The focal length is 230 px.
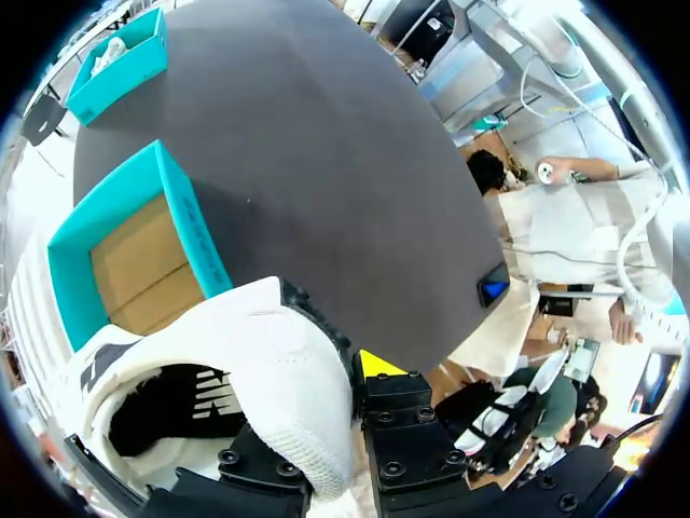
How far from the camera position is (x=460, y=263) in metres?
0.499

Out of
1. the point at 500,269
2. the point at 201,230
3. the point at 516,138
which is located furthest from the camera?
the point at 516,138

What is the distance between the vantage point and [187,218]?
0.241 m

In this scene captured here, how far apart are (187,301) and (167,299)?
0.041 metres

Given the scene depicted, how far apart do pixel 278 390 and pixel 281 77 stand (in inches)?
23.17

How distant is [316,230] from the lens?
0.398m

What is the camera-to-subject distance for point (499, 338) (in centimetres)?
89.9

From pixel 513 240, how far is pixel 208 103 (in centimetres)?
106.9

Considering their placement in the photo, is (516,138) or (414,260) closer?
(414,260)

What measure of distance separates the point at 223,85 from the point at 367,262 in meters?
0.517

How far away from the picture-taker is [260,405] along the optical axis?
2.41 inches

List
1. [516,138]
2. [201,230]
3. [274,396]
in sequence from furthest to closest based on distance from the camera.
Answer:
1. [516,138]
2. [201,230]
3. [274,396]

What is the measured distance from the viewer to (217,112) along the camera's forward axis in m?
0.342

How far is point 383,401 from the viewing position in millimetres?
74

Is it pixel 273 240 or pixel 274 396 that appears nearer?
pixel 274 396

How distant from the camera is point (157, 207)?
0.990 ft

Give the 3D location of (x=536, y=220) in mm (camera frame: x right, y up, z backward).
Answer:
(701, 158, -595)

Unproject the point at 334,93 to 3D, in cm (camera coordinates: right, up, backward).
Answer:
(-1.9, 39.7, -42.3)

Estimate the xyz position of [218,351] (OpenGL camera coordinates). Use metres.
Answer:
(-0.049, -0.034, -0.075)

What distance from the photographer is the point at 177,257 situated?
0.315 metres

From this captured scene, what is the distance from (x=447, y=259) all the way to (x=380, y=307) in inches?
7.96

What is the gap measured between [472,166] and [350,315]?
1723 millimetres

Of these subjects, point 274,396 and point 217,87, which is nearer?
point 274,396
